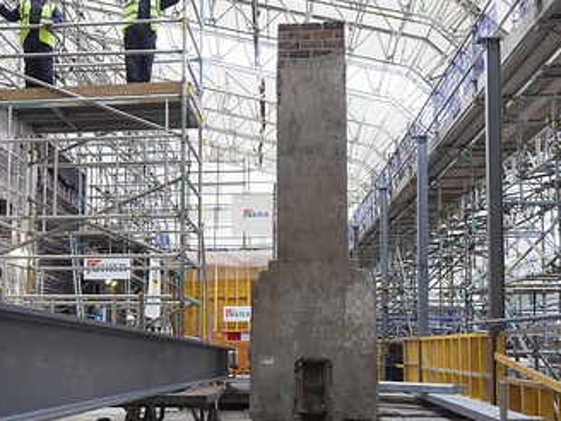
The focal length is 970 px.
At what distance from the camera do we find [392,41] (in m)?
27.8

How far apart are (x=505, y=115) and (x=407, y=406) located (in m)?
5.73

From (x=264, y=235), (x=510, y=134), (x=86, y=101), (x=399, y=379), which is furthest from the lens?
(x=264, y=235)

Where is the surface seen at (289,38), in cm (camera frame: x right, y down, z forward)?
(11, -209, 1174)

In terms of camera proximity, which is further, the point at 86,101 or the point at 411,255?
the point at 411,255

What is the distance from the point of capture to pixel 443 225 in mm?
28061

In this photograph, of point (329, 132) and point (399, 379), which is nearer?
point (329, 132)

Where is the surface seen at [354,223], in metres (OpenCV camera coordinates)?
(2.59, 0.44, 34.32)

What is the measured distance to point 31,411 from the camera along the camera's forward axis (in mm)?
3752

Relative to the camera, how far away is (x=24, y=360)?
12.1ft

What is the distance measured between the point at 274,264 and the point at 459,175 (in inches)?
503

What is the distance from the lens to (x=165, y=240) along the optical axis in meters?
22.3

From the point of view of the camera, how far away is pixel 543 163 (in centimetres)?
1523

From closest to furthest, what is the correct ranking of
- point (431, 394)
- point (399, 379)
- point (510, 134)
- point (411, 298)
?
point (431, 394)
point (510, 134)
point (399, 379)
point (411, 298)

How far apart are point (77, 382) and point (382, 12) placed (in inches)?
875

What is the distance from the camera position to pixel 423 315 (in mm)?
18874

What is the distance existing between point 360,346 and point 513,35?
17.4 feet

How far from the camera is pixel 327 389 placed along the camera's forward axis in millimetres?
11235

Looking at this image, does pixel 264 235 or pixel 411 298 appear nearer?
pixel 411 298

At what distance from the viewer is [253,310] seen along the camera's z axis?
1129 cm

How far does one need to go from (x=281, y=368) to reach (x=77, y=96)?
389cm

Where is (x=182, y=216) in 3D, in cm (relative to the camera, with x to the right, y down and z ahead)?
(-104, 6, 1016)

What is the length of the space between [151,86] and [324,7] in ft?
56.0
